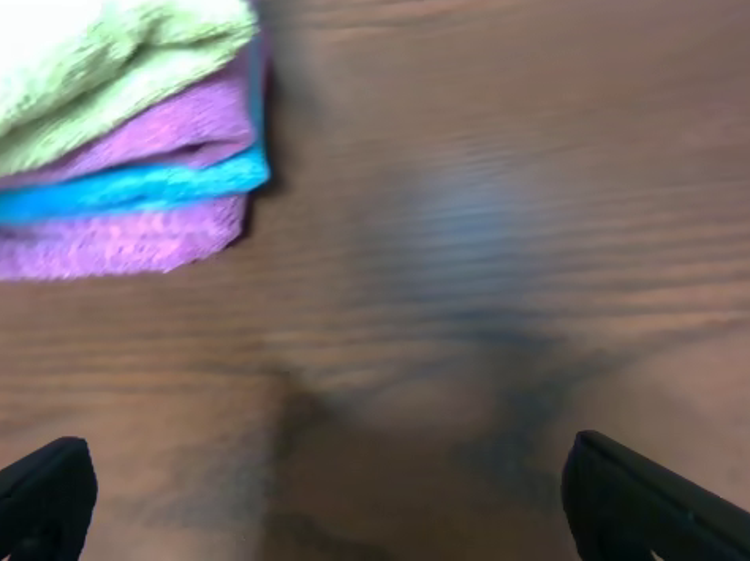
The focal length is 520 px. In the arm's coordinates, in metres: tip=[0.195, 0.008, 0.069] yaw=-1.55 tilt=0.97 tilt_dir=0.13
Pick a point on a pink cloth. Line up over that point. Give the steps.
Pink cloth: pixel (94, 237)
Going straight down, the gripper lands at: (354, 502)
Gap right in the image ≈ -0.107 m
Gap up in the image ≈ 0.104 m
Image right, in the arm's axes = (cos(yaw), sin(yaw)) = (cos(-1.55), sin(-1.55)) = (0.021, -1.000)
Image up, in the arm's axes = (-sin(yaw), cos(yaw)) = (1.000, 0.021)
Move = gap right * image right + gap up * image up = -0.107 * (0.021, -1.000) + 0.104 * (1.000, 0.021) = (0.102, 0.109) m
Target = tip + move = (0.195, 0.008) + (0.102, 0.109) = (0.297, 0.117) m
Length of the move = sqrt(0.102^2 + 0.109^2) = 0.149 m
Lined up before moving (within 0.02 m)? 0.149 >= 0.02, so no
